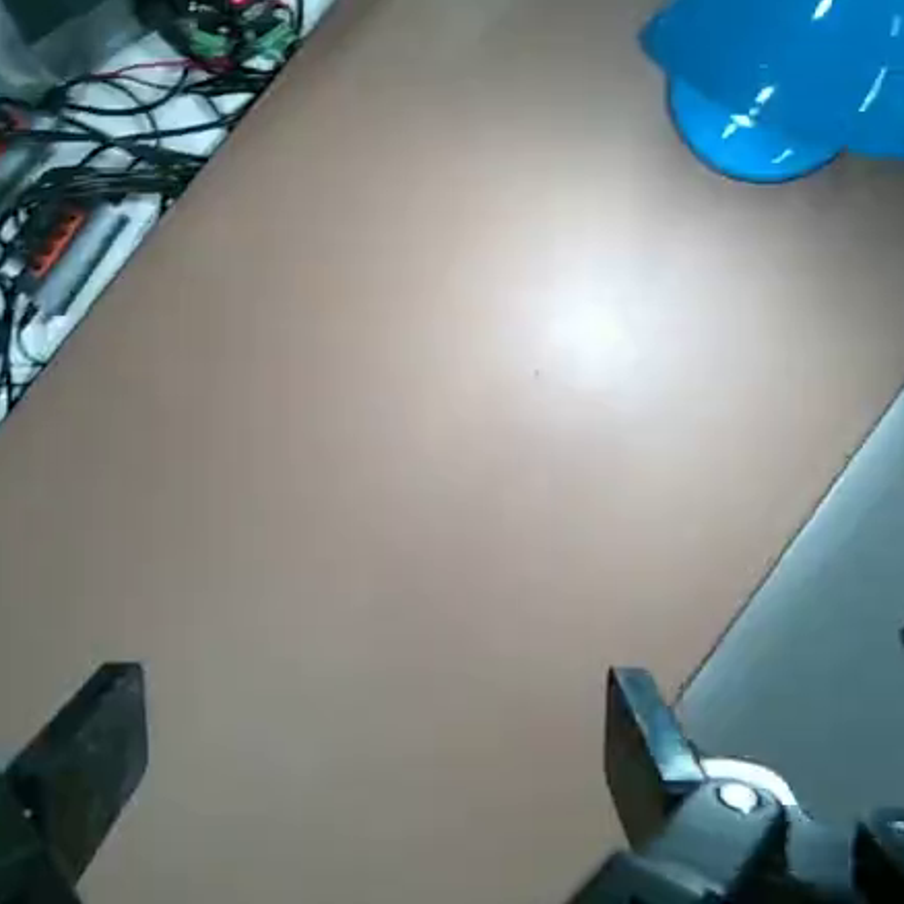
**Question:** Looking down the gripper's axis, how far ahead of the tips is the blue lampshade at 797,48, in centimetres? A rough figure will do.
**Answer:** 14

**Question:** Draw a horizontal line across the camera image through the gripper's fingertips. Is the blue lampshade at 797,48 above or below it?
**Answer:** above

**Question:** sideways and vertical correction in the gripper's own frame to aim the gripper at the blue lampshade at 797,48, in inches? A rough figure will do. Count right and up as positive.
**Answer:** 5, 6

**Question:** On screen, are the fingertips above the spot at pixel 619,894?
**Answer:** yes

